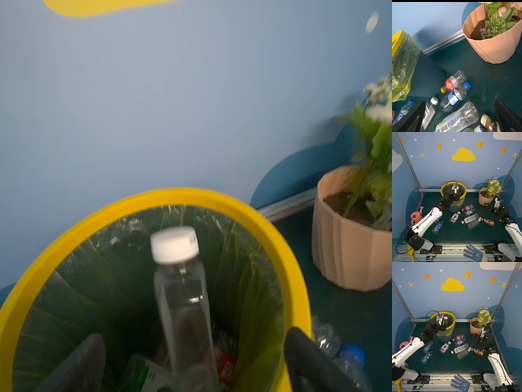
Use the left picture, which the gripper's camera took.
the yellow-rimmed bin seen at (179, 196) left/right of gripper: left
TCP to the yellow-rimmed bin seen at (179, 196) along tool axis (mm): 206
